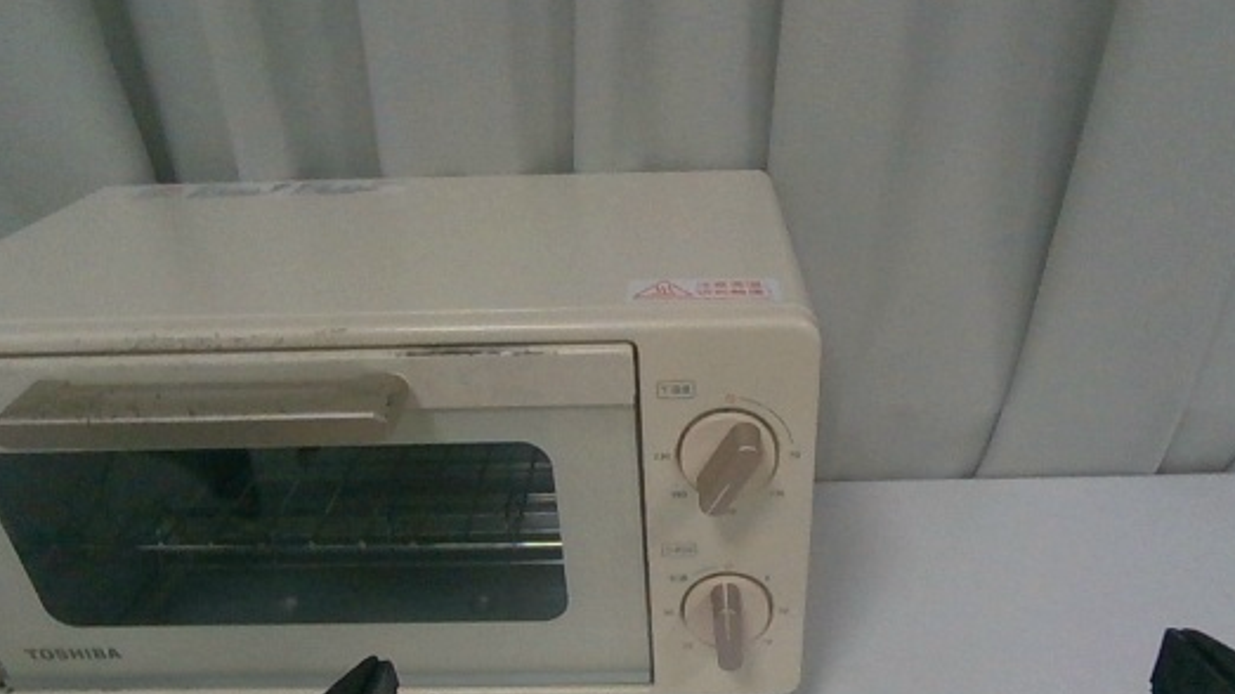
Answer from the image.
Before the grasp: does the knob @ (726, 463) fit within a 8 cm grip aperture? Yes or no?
yes
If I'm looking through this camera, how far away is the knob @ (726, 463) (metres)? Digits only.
0.336
